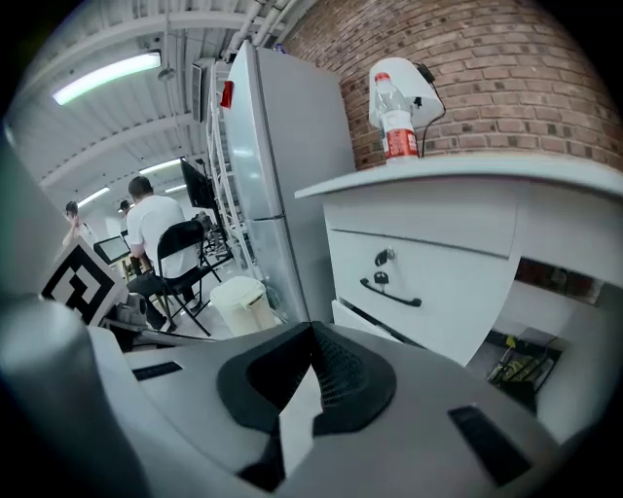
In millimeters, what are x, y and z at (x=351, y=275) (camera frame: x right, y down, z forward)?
(81, 54, 297)

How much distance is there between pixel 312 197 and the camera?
0.593 m

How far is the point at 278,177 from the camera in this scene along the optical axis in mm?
487

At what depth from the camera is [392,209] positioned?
0.182 meters

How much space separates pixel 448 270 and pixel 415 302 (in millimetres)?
66

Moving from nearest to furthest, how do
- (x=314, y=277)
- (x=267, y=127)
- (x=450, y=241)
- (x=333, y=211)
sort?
(x=450, y=241) < (x=333, y=211) < (x=267, y=127) < (x=314, y=277)

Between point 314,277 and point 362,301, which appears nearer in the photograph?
point 362,301

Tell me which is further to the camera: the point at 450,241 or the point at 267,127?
the point at 267,127

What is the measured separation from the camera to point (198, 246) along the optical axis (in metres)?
0.987

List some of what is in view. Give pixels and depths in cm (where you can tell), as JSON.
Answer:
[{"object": "dark bar handle", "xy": [393, 297], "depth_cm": 20.3}, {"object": "seated person", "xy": [151, 229]}]

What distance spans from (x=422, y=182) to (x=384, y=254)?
10.6 cm

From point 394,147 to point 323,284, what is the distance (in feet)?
2.034

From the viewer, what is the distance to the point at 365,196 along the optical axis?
214 millimetres

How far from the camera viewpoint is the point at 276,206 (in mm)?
501

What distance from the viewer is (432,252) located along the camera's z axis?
150 millimetres

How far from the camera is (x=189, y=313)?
2.500 ft

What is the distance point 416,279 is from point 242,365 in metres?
0.215

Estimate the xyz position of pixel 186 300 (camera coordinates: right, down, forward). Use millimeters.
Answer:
(-1129, 450, 1043)
